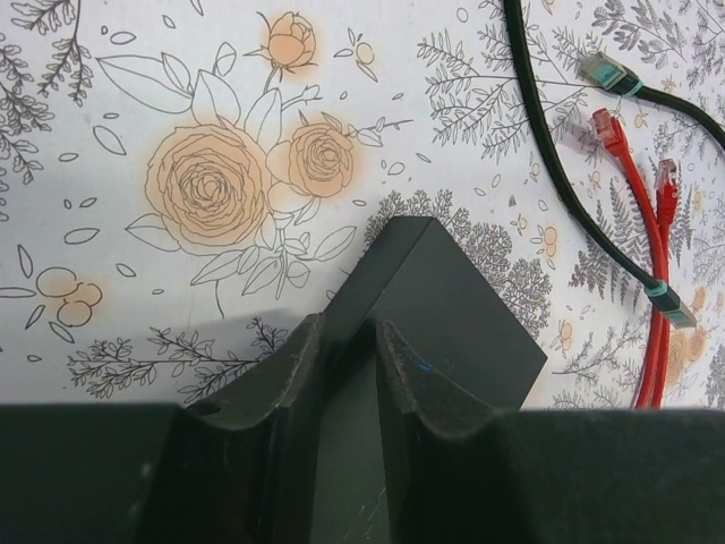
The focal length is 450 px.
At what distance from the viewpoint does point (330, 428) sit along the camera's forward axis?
15.0cm

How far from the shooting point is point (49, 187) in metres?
0.118

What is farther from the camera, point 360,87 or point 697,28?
point 697,28

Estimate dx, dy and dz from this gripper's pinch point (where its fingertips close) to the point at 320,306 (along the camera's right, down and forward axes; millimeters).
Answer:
(-11, -7, 18)

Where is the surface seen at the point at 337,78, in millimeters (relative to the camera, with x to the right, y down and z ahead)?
(-6, -71, 159)

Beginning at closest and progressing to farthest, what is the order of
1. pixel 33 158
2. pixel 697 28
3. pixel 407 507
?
pixel 407 507 → pixel 33 158 → pixel 697 28

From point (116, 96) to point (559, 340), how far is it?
0.796 ft

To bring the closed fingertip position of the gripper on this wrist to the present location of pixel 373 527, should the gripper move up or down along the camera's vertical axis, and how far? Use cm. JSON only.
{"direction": "down", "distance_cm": 7.5}

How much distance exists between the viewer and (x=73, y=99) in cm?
11.8

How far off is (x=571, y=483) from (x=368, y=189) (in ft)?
0.492

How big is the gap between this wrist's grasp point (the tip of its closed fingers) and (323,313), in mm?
19

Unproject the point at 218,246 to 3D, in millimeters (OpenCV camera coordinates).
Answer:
(-44, -10, 144)

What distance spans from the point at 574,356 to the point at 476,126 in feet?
0.506

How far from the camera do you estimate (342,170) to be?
16.5 cm

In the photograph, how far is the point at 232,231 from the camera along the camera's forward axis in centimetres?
14.6

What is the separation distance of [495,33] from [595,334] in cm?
18.6

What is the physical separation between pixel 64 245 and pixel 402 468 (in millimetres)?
107

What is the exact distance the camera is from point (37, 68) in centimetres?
11.4

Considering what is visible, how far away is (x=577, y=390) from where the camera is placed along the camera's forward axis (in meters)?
0.271

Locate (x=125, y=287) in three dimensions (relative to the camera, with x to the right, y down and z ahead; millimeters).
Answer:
(-68, 3, 131)

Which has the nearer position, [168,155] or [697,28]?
[168,155]

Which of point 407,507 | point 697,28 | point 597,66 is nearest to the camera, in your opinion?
point 407,507

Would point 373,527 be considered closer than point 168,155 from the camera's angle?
No

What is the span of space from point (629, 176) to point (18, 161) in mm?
299

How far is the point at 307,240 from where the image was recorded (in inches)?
6.34

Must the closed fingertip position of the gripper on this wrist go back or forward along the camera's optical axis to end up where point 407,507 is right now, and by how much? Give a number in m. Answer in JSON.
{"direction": "back", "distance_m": 0.073}

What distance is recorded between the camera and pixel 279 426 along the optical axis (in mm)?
71
